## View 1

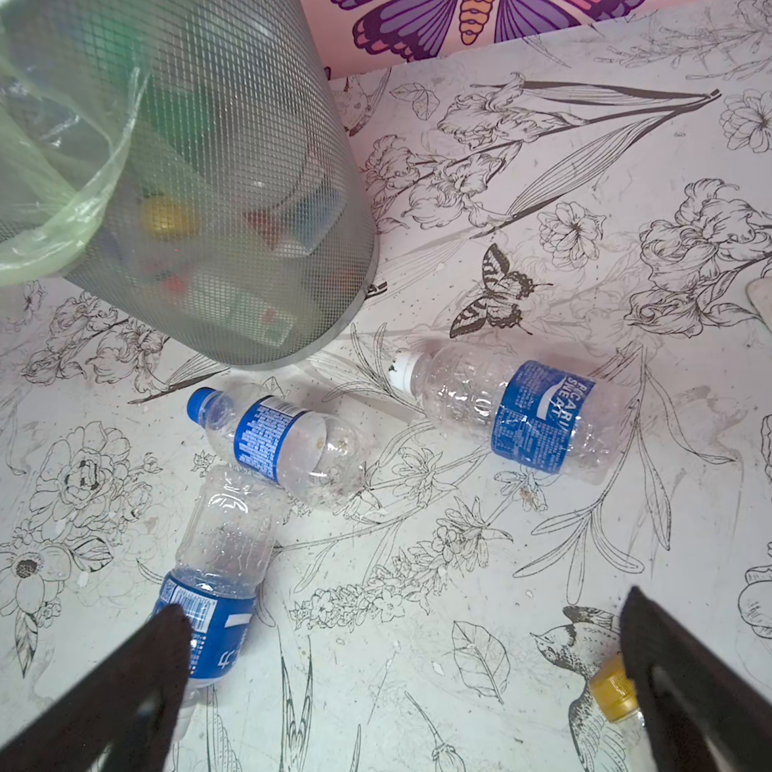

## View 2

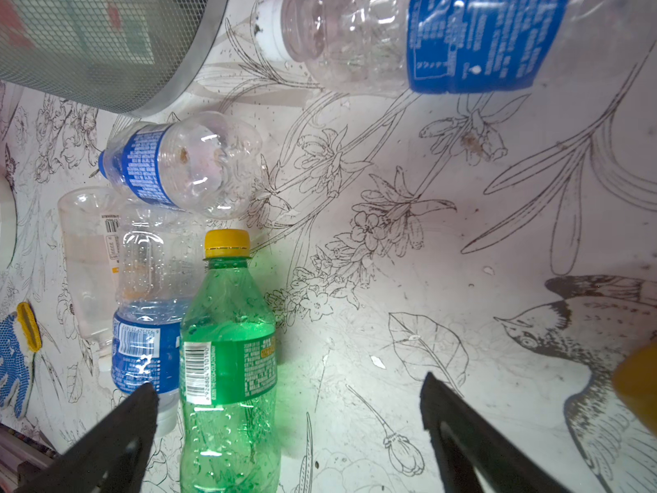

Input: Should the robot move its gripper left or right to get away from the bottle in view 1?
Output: Left.
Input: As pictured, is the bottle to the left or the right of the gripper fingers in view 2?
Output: Left.
